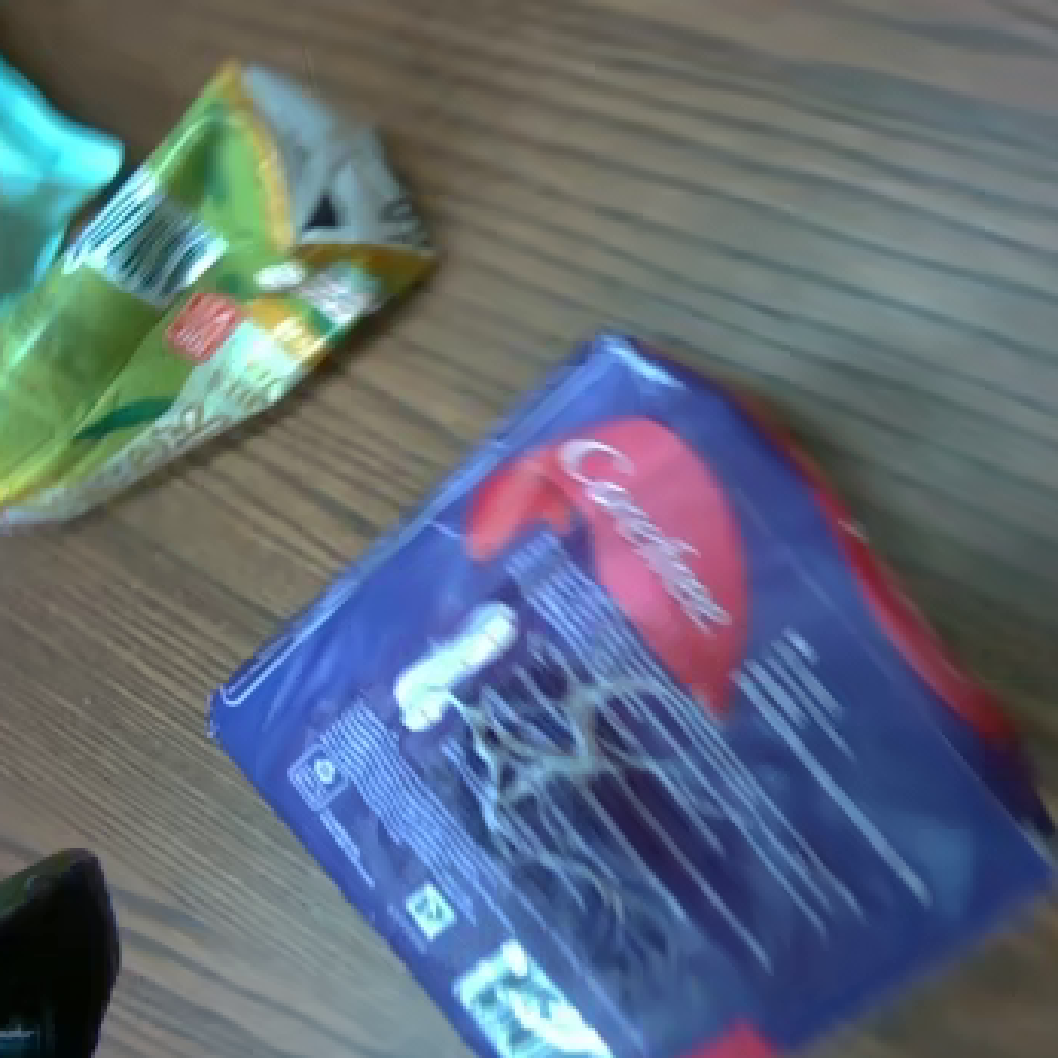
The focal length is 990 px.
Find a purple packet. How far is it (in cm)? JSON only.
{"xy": [626, 748], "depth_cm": 17.5}
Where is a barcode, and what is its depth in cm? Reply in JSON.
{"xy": [550, 1047], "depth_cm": 18.6}
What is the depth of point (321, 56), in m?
0.24
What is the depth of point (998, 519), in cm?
21.1
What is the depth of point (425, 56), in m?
0.23
